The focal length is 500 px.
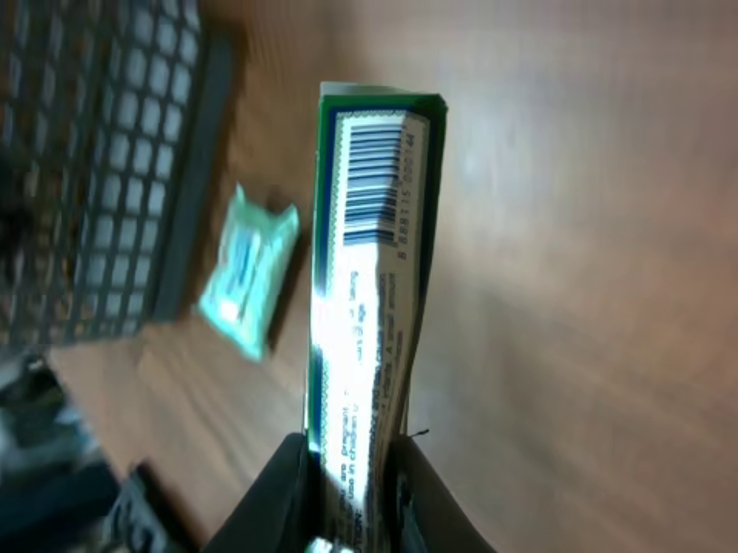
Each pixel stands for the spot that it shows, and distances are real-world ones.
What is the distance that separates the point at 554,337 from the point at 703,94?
13.5cm

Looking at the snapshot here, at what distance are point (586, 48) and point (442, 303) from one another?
0.537 ft

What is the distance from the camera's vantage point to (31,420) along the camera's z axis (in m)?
2.37

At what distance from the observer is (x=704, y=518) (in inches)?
8.85

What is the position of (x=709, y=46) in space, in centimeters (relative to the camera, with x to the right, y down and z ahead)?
(15.7, -10.6, 23.4)

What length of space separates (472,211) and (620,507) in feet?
0.58

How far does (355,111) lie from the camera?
0.08 meters

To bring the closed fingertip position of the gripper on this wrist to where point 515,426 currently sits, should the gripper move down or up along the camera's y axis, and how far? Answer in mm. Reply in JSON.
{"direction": "down", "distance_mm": 50}

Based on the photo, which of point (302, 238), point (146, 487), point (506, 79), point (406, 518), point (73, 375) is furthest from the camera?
point (73, 375)

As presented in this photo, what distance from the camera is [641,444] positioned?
243 mm

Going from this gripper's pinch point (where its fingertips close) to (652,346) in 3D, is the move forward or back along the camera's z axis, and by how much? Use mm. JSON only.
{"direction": "forward", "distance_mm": 147}

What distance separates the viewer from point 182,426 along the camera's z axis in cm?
51.3

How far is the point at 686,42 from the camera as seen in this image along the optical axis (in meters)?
0.24

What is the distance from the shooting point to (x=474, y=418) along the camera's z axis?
300 mm

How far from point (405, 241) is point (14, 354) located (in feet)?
1.53

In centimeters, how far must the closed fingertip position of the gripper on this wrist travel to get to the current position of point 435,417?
23.2

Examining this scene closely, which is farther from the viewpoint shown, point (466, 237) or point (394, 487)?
point (466, 237)

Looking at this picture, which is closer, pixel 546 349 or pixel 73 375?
pixel 546 349

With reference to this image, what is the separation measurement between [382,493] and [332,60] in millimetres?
378

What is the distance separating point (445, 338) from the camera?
1.034 feet

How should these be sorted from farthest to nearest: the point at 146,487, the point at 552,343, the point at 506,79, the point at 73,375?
the point at 73,375
the point at 146,487
the point at 506,79
the point at 552,343

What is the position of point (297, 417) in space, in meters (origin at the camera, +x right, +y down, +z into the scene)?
(-0.058, 0.113, 0.399)

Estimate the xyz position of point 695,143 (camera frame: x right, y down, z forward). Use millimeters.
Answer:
(152, -62, 235)

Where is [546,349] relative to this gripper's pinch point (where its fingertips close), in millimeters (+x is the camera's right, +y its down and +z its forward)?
(100, 5, 179)

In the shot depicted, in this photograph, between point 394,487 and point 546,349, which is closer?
point 394,487

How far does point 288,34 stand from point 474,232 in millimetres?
262

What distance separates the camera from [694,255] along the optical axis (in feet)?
0.77
